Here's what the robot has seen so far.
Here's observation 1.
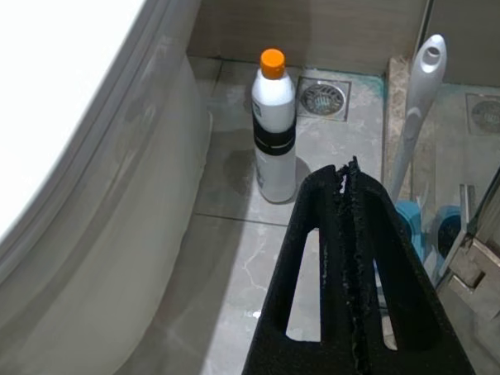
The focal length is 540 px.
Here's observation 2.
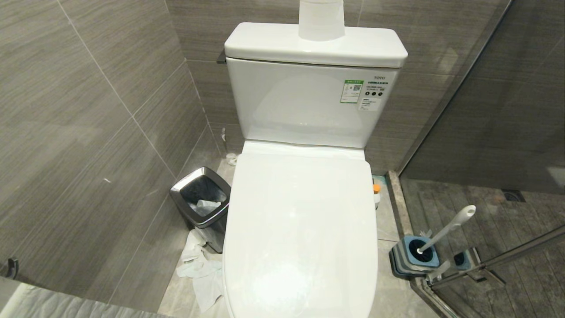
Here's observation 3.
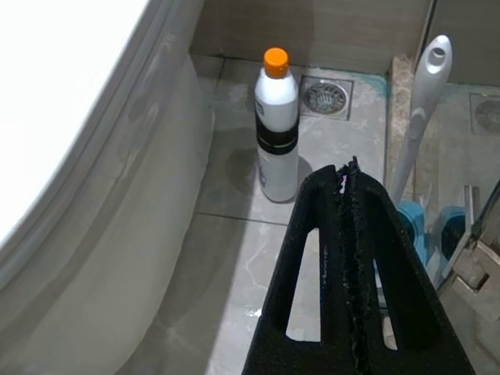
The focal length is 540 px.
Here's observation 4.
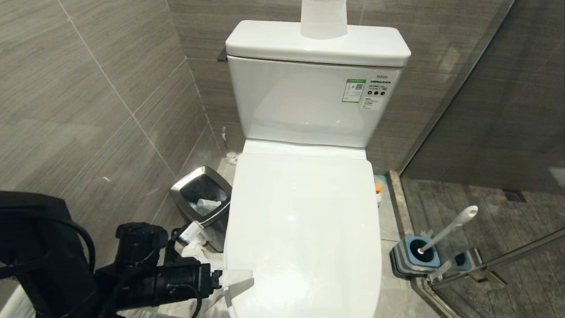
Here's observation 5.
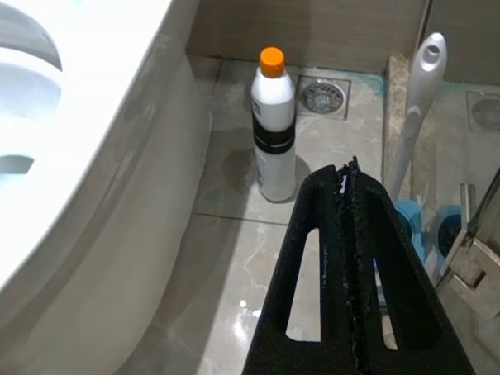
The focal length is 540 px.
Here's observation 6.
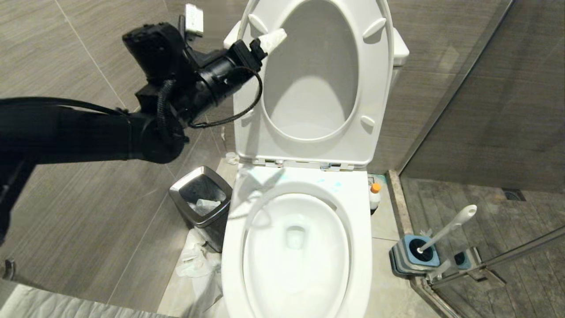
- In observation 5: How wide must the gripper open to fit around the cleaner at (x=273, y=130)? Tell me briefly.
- 6.1 centimetres or so.
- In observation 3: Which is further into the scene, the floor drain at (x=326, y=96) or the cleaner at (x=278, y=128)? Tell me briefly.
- I'd go with the floor drain.
